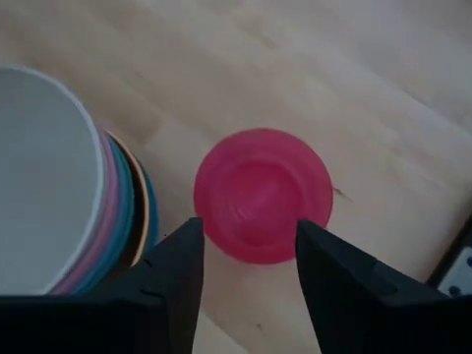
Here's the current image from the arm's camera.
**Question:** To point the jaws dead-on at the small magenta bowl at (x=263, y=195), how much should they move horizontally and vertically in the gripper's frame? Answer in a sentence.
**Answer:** It's 3.4 cm right and 7.0 cm down.

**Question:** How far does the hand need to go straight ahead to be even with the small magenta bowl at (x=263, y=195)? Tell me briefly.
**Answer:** Around 19.1 cm to go.

